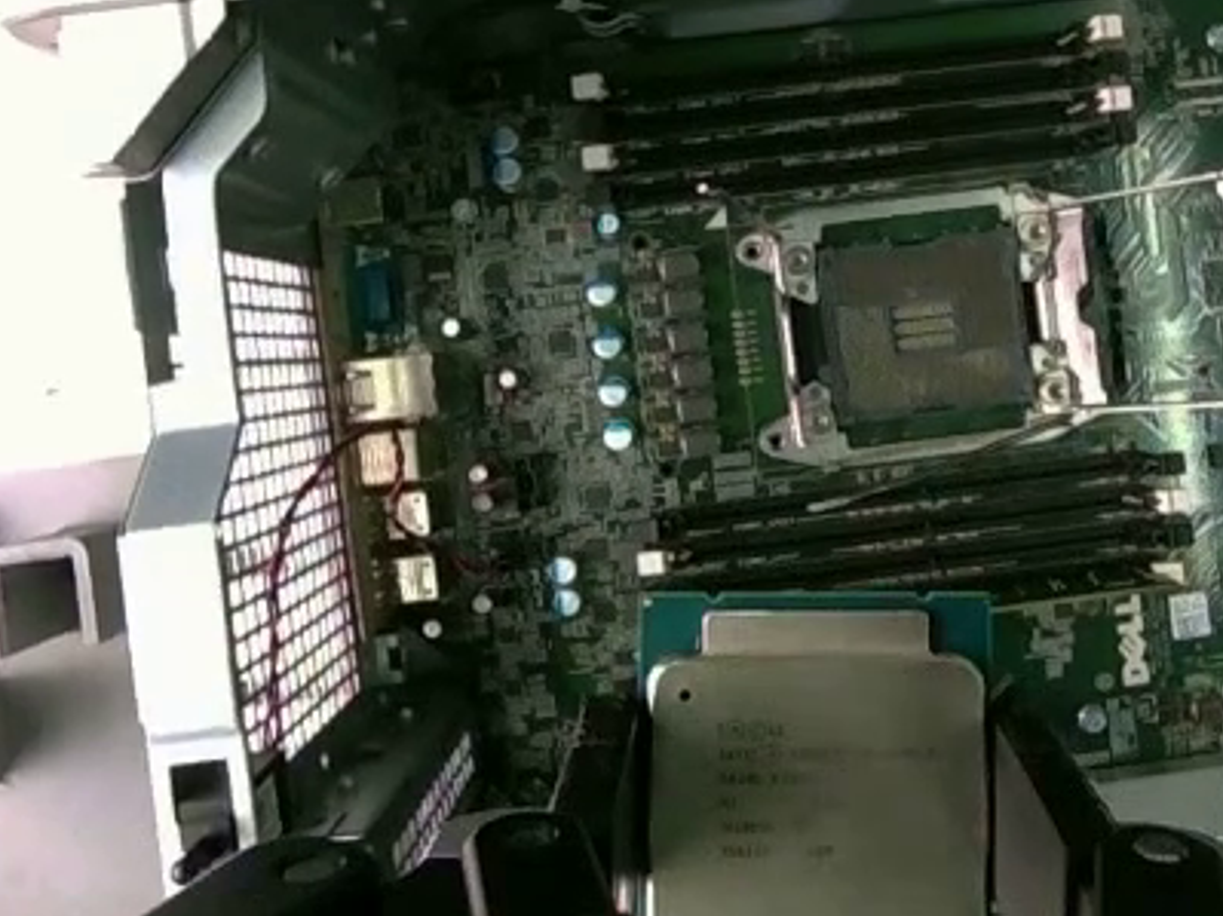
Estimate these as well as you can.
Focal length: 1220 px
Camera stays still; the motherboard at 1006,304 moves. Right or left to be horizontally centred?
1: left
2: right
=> 1
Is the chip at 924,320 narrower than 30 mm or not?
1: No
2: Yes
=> 1
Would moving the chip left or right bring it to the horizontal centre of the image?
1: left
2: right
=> 1
